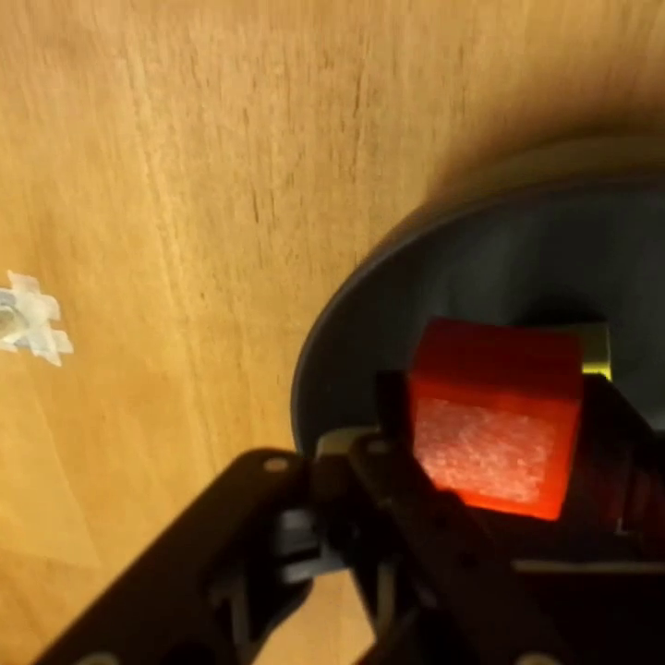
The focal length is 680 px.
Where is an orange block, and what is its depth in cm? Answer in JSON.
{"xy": [495, 381], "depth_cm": 14.3}
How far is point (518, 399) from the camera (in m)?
0.141
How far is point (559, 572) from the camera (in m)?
0.096
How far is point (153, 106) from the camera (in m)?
0.213
